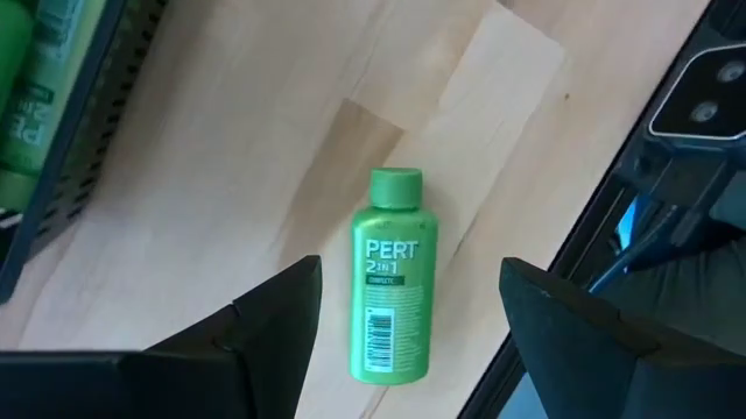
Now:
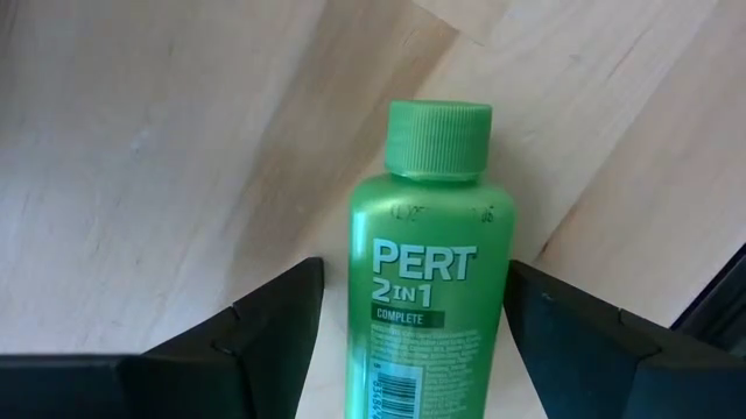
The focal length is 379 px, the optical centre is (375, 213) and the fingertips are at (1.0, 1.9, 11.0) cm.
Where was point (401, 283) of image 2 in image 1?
[381, 261]
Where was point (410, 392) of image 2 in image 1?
[388, 324]
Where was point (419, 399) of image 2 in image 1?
[393, 328]
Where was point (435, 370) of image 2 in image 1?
[401, 310]
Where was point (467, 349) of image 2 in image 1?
[418, 297]
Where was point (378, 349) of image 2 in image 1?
[369, 301]
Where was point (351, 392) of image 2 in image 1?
[354, 328]
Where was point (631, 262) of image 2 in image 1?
[513, 242]
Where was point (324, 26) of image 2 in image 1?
[333, 132]
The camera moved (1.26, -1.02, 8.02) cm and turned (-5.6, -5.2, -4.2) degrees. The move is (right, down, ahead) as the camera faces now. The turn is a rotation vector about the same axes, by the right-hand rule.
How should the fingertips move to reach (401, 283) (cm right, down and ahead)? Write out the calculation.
In image 1: (381, 261)
Lens distortion: small
Corrected for the turn = (381, 261) rotated by (5.6, 5.2, 4.2) degrees = (413, 225)
Shift in y = 225 − 283 = -58 px
Pixels from centre = 225 − 213 = 12 px
Depth = (focal length × move down − pixels from centre × move ahead) ÷ shift = (379 × (-1.02) − 12 × 8.02) ÷ (-58) = (-386.58 − 96.24) ÷ (-58) = -482.82 ÷ (-58) = 8.3 cm
Right of the camera = (x − centre x) × depth ÷ focal length = (401 − 375) × 8.3 ÷ 379 = 0.6 cm
Down from the camera = (y − centre y) × depth ÷ focal length = (283 − 213) × 8.3 ÷ 379 = 1.5 cm
From the fingertips = (right, down, depth) − fingertips = (0.6, 1.5, 8.3) − (1.0, 1.9, 11.0) = (-0.4, -0.4, -2.7) cm
Is that point where the fingertips would close? maybe
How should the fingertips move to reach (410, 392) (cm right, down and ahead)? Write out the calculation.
In image 1: (388, 324)
Lens distortion: small
Corrected for the turn = (388, 324) rotated by (5.6, 5.2, 4.2) degrees = (415, 287)
Shift in y = 287 − 392 = -105 px
Pixels from centre = 287 − 213 = 74 px
Depth = (focal length × move down − pixels from centre × move ahead) ÷ shift = (379 × (-1.02) − 74 × 8.02) ÷ (-105) = (-386.58 − 593.48) ÷ (-105) = -980.06 ÷ (-105) = 9.3 cm
Right of the camera = (x − centre x) × depth ÷ focal length = (410 − 375) × 9.3 ÷ 379 = 0.9 cm
Down from the camera = (y − centre y) × depth ÷ focal length = (392 − 213) × 9.3 ÷ 379 = 4.4 cm
From the fingertips = (right, down, depth) − fingertips = (0.9, 4.4, 9.3) − (1.0, 1.9, 11.0) = (-0.1, 2.5, -1.7) cm
Is that point where the fingertips would close? no
